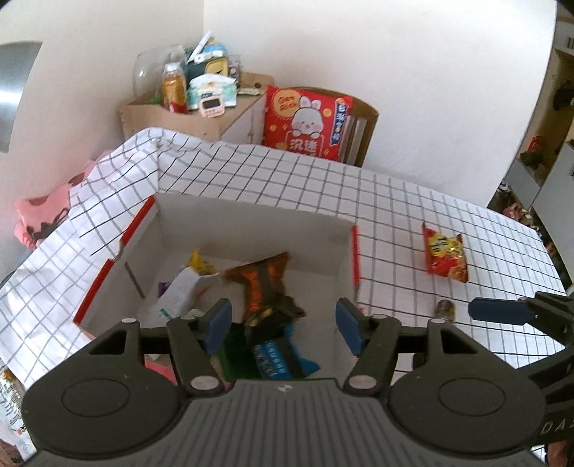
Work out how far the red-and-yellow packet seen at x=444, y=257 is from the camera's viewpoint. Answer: 0.38 m
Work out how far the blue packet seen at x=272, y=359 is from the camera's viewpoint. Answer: 0.27 m
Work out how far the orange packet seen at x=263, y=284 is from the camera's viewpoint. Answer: 0.32 m
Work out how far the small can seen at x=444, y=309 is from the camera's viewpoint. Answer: 0.34 m
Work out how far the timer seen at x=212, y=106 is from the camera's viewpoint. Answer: 0.70 m
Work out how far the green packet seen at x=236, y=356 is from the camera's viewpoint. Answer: 0.28 m
